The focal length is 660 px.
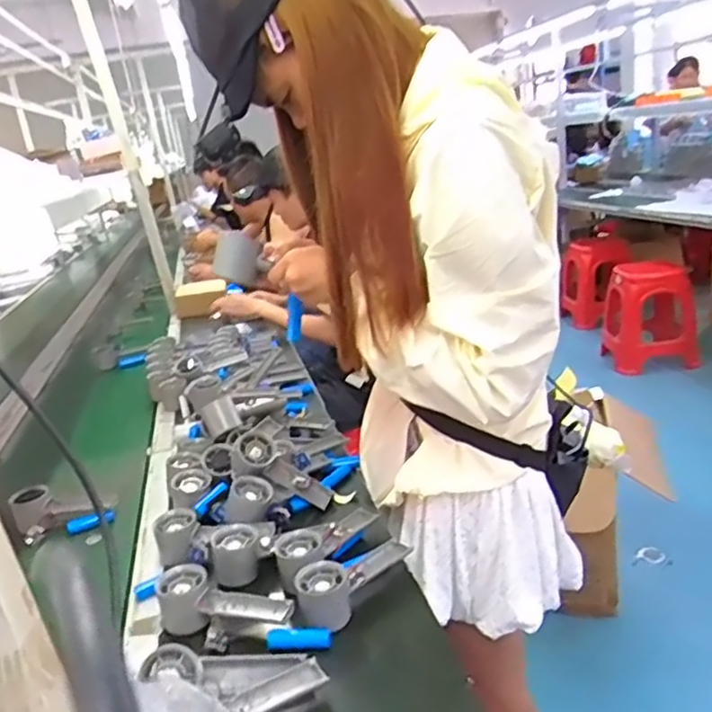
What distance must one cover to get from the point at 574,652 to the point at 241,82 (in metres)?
1.596

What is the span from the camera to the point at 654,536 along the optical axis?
6.262ft

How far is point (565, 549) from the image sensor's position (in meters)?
0.905

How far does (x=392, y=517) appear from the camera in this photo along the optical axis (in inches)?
36.56

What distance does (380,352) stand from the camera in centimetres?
74.5

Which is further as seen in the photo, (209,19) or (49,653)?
(209,19)

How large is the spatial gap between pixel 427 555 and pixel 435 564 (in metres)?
0.015

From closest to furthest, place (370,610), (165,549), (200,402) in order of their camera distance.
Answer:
(370,610) < (165,549) < (200,402)

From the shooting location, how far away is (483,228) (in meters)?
0.653

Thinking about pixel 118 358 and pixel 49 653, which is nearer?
pixel 49 653

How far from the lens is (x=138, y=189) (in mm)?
2044

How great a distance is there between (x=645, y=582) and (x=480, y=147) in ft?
5.130

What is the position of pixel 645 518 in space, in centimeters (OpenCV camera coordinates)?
(83.4, 46.7, 190.5)

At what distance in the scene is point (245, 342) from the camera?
1.649 metres

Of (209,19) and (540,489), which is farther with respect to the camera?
(540,489)

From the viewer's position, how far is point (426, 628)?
70.4cm

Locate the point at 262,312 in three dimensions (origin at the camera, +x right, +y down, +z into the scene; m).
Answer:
(-0.257, -0.119, 1.812)

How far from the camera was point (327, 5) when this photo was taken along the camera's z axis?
64.6 cm

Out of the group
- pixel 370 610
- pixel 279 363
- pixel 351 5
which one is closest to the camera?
pixel 351 5

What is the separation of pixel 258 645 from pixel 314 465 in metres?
0.357

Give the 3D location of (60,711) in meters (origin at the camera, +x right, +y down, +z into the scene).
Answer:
(-0.188, 0.226, 0.421)

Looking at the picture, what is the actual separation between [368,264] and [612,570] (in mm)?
1309

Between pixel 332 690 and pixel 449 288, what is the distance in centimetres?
41.6
